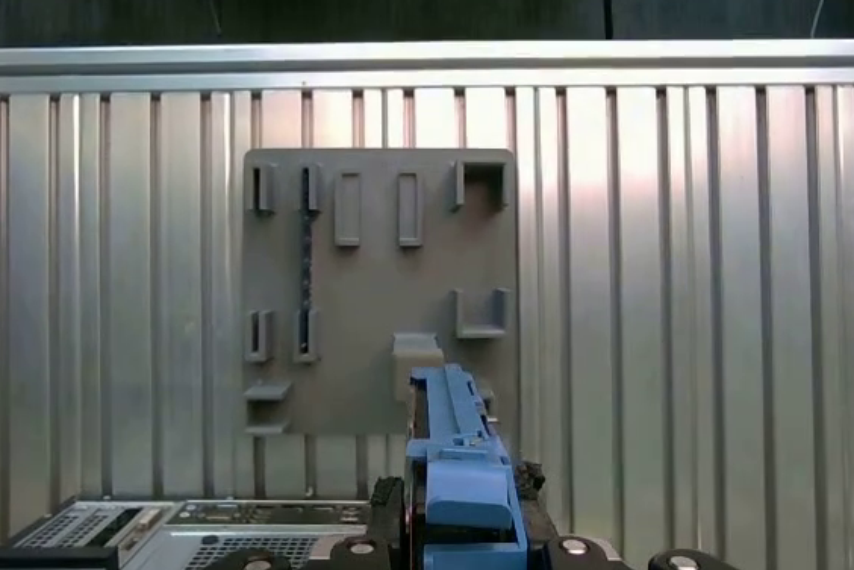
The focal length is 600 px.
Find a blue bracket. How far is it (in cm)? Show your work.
Pixel: (470, 481)
Edges: (425, 493), (513, 483)
Apparent size = √((513 - 425)² + (493 - 483)²) = 89 px
Real size ≈ 1.9 cm
Depth = focal length × real size / apparent size = 600 × 1.9 / 89 = 12.8 cm
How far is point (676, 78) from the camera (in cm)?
46.6
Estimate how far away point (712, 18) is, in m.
1.29
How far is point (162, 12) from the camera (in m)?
1.29
